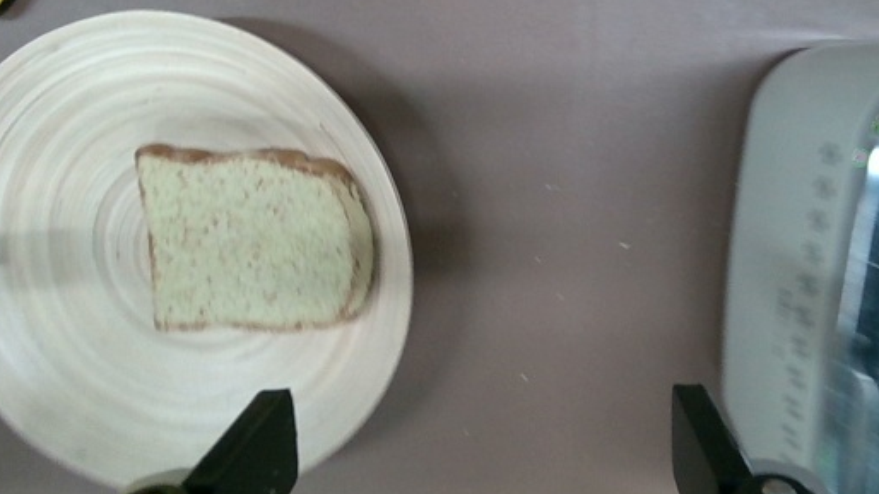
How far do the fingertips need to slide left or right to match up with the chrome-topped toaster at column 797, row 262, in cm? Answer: right 12.6 centimeters
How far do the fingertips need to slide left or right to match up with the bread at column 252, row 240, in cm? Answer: left 15.2 centimeters
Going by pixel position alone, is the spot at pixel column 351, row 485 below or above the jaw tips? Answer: below
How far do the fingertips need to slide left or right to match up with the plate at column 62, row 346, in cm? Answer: left 29.9 centimeters
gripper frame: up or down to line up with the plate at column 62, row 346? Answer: down
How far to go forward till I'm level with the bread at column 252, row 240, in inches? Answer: approx. 9.1 inches
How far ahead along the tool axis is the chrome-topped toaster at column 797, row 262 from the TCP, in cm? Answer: approx. 11.4 centimeters
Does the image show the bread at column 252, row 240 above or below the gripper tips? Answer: above
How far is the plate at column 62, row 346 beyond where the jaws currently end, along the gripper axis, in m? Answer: approx. 0.269 meters
